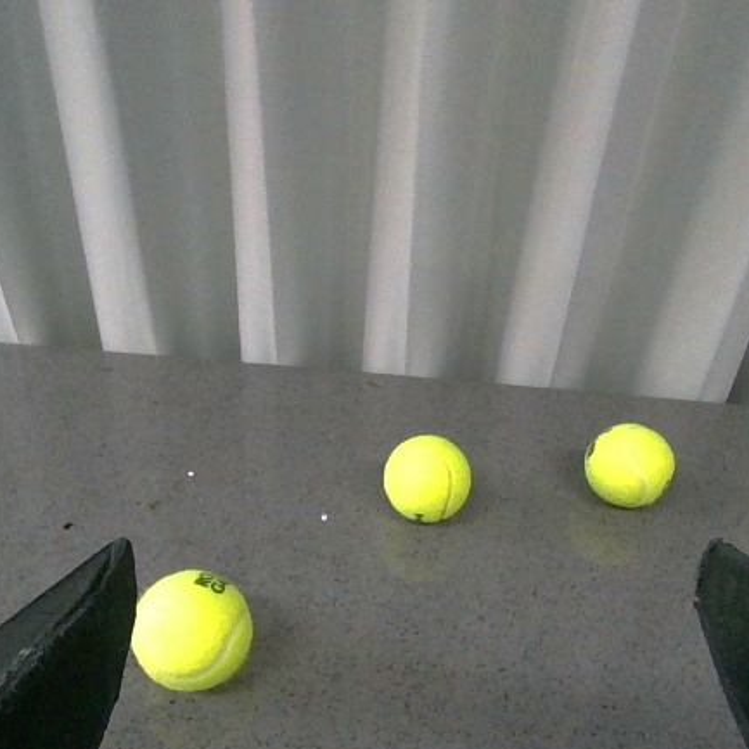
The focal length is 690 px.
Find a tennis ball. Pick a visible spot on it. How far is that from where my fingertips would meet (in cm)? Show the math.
Where the fingertips would meet: pixel (409, 570), depth ≈ 10.2 cm
Tennis ball: pixel (191, 632), depth ≈ 36.6 cm
Forward = object depth - fingertip depth = 36.6 - 10.2 = 26.4 cm
Right of the fingertips ≈ -9.2 cm
Down from the fingertips ≈ 8.8 cm
Total distance = sqrt(forward^2 + right^2 + down^2) = sqrt(26.4^2 + (-9.2)^2 + 8.8^2) = 29.3 cm
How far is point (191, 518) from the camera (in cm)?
52.6
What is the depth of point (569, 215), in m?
0.64
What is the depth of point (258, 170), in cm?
63.6
